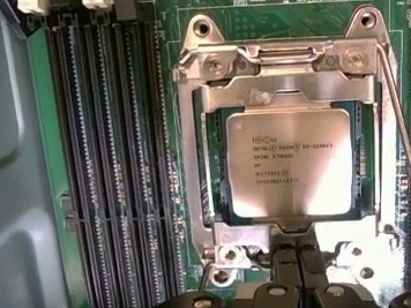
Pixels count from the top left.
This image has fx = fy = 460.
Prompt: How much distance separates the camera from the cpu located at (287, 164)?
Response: 0.158 meters

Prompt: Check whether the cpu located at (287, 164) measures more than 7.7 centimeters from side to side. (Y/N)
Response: N

